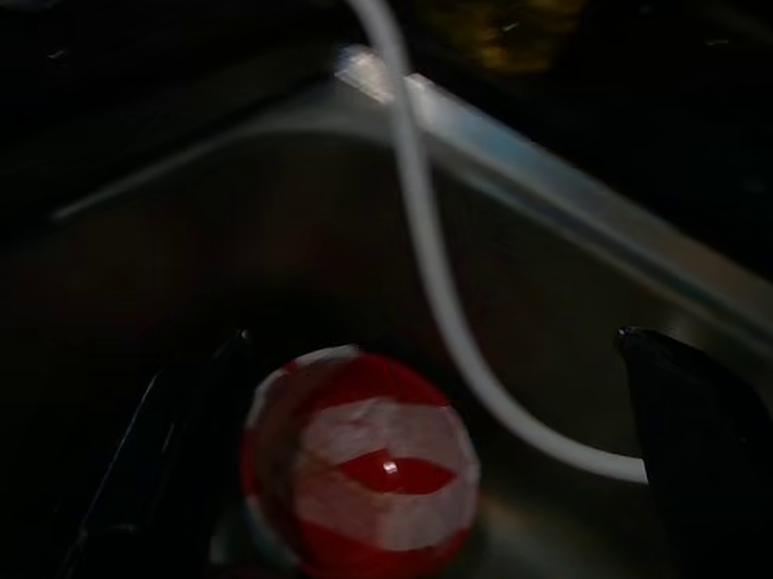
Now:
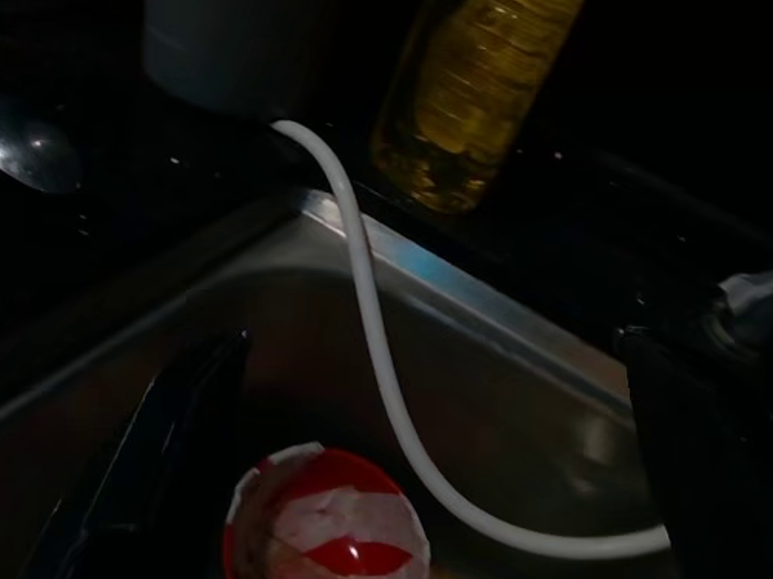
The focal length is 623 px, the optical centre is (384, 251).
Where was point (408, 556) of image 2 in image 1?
[452, 475]
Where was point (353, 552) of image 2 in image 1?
[389, 467]
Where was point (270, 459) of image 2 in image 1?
[298, 361]
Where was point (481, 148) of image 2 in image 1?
out of view
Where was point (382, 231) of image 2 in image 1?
[436, 94]
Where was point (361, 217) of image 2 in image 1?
[408, 80]
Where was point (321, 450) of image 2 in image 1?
[356, 354]
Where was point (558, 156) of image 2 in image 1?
[646, 10]
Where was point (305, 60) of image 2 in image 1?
out of view
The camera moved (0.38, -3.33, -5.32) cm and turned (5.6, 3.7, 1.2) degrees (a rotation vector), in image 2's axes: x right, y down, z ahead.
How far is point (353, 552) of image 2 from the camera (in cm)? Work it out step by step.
In image 1: (389, 467)
Lens distortion: small
With the camera's turn undone = (389, 467) rotated by (-5.6, -3.7, -1.2) degrees = (353, 538)
Disparity in y = 538 − 552 = -14 px
Pixels from centre = 538 − 251 = 287 px
Depth = (focal length × move down − pixels from centre × move ahead) / disparity = (623 × (-3.33) − 287 × (-5.32)) / (-14) = (-2074.59 − (-1526.84)) / (-14) = -547.75 / (-14) = 39.1 cm
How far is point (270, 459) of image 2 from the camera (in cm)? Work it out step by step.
In image 1: (298, 361)
Lens distortion: small
With the camera's turn undone = (298, 361) rotated by (-5.6, -3.7, -1.2) degrees = (257, 429)
Disparity in y = 429 − 459 = -30 px
Pixels from centre = 429 − 251 = 178 px
Depth = (focal length × move down − pixels from centre × move ahead) / disparity = (623 × (-3.33) − 178 × (-5.32)) / (-30) = (-2074.59 − (-946.96)) / (-30) = -1127.63 / (-30) = 37.6 cm
